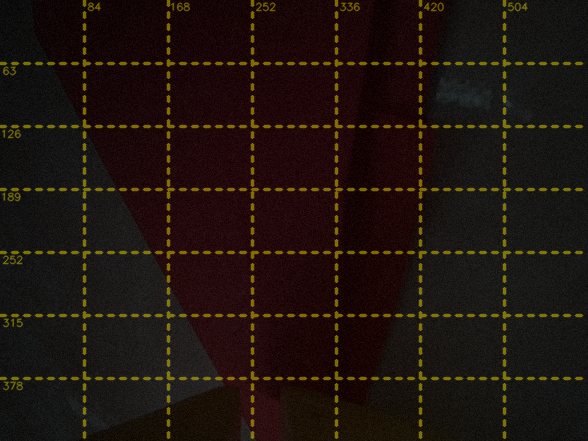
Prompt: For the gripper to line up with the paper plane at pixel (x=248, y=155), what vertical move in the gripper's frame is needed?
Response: 4.8 cm up

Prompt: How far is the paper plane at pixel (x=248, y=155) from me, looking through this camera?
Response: 8.5 cm

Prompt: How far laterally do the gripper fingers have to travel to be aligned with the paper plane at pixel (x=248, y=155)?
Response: 0.3 cm to the left

